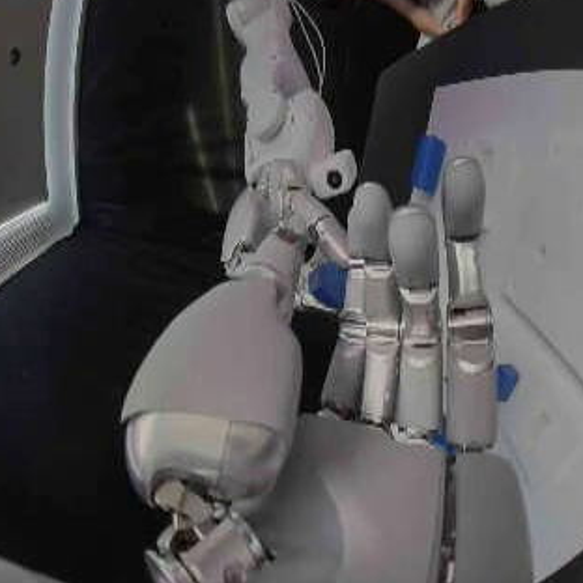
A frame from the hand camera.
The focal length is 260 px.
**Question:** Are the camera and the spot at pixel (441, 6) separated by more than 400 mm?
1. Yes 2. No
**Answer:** 1

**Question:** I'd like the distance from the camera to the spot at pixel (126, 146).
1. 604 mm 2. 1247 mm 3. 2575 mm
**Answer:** 2

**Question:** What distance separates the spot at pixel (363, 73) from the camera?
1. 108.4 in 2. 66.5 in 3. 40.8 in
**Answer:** 3

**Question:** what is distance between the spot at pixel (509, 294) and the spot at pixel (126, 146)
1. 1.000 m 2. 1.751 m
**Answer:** 2

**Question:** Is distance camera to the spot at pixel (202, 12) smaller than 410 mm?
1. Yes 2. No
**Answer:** 2

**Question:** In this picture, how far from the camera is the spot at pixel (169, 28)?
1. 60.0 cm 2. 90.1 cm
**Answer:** 2

